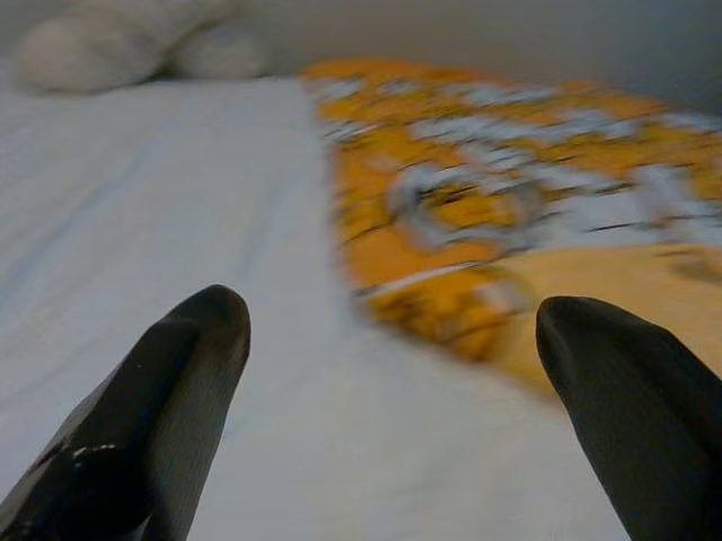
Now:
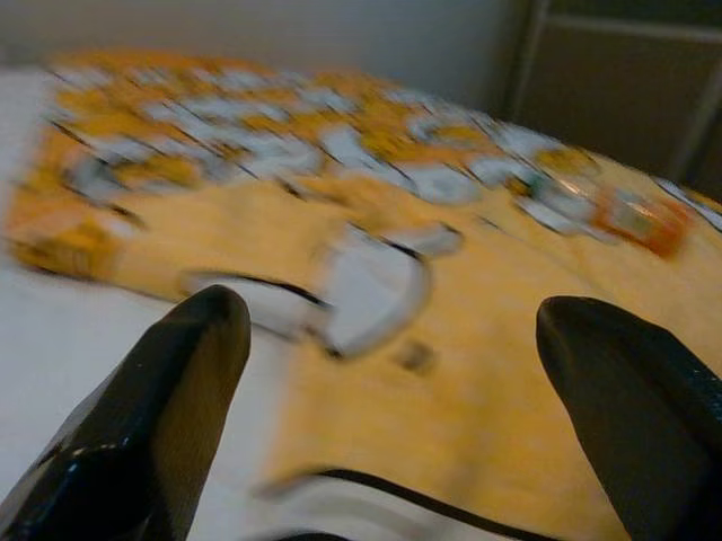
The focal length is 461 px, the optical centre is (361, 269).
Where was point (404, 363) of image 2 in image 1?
out of view
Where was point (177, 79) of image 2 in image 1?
[425, 93]
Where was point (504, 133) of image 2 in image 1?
out of view
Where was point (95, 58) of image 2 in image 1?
[341, 70]
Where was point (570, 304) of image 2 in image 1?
on the gripper
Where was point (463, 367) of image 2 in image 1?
out of view
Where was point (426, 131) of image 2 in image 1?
out of view
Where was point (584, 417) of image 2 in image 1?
on the gripper
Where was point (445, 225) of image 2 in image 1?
out of view
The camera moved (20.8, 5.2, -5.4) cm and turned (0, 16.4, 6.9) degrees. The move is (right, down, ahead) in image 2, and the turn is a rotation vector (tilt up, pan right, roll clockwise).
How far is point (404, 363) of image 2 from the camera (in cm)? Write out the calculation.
In image 1: out of view, so can't triangulate
Depth ≈ 28.7 cm
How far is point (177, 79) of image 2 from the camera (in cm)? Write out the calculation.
In image 1: (425, 93)
Lens distortion: small
Without the rotation = (425, 93) rotated by (0, -16.4, -6.9) degrees = (271, 93)
Shift in x = 271 - 177 = 94 px
Pixels from centre = 271 - 361 = -90 px
Depth = (focal length × move right - pixels from centre × move ahead) / shift = (461 × 20.8 - (-90) × (-5.4)) / 94 = (9588.8 - 486) / 94 = 9102.8 / 94 = 96.8 cm
